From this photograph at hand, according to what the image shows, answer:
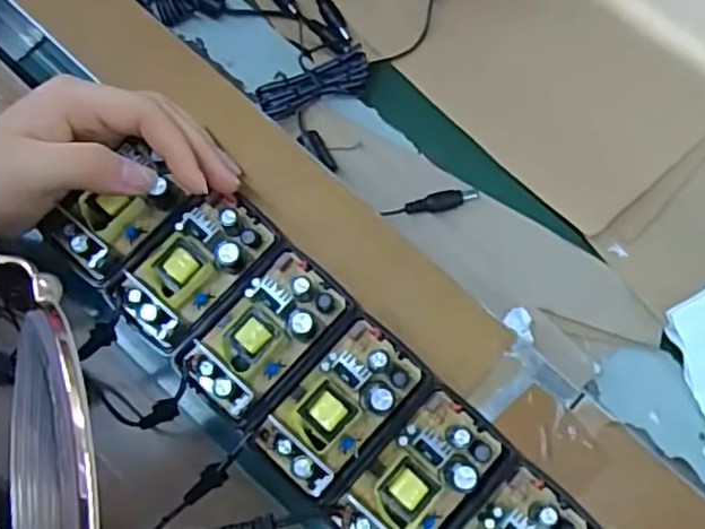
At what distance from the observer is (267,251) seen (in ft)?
1.12

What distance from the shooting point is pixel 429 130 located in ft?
1.40

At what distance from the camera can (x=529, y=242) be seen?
0.40 metres

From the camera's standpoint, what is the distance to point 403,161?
41.4 centimetres

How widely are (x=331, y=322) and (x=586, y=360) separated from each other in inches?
5.78

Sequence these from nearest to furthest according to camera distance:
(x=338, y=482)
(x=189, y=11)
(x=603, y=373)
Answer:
(x=338, y=482), (x=603, y=373), (x=189, y=11)

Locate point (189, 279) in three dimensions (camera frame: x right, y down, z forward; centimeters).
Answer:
(-7.6, 0.7, 32.6)

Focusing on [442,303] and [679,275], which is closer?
[442,303]

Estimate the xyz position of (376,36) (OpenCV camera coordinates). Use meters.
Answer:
(0.015, -0.139, 0.432)

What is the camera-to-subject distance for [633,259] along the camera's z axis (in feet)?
1.31

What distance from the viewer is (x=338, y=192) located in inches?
14.14

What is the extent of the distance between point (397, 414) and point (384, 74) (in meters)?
0.21

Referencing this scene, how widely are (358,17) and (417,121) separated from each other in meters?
0.08

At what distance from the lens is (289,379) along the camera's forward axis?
32.8cm

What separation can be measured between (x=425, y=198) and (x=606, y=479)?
170mm

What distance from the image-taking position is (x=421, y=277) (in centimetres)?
35.3

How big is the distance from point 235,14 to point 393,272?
0.20 meters

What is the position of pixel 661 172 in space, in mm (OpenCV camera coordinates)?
(176, -53, 409)

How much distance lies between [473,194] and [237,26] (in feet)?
0.60

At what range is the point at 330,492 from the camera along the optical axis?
1.043 feet

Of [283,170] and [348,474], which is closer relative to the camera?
[348,474]

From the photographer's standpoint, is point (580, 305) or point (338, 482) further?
point (580, 305)

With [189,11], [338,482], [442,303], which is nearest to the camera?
[338,482]
